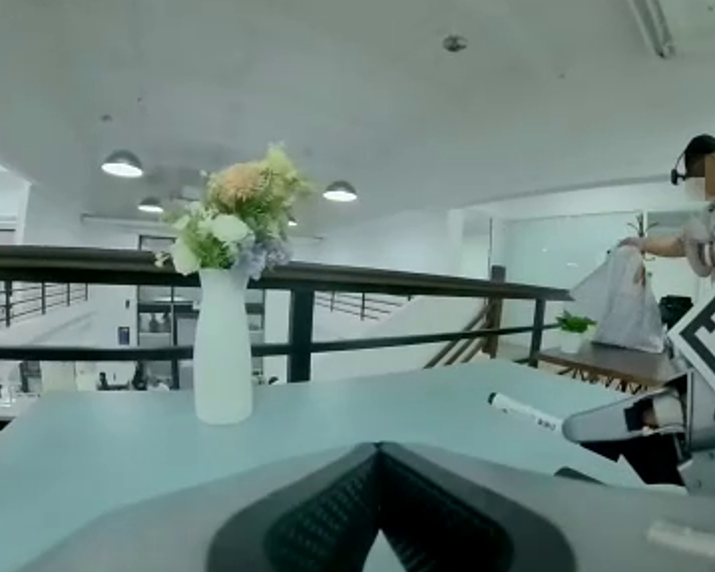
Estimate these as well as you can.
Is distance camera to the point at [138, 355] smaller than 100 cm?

yes

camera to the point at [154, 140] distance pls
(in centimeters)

433.7

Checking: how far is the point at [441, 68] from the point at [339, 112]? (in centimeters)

164.1

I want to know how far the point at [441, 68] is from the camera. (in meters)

3.132

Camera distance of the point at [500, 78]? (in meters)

3.099

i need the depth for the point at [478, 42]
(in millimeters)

2616

